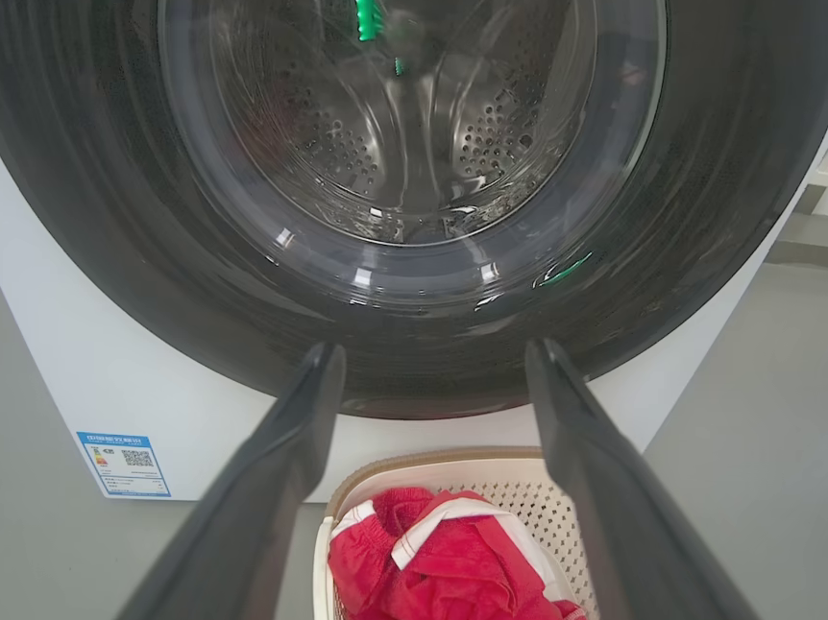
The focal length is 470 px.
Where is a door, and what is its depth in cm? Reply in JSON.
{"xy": [60, 183], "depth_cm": 27.0}
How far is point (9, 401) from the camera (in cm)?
58.8
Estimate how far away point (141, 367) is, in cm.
39.4
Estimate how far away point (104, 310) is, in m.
0.36
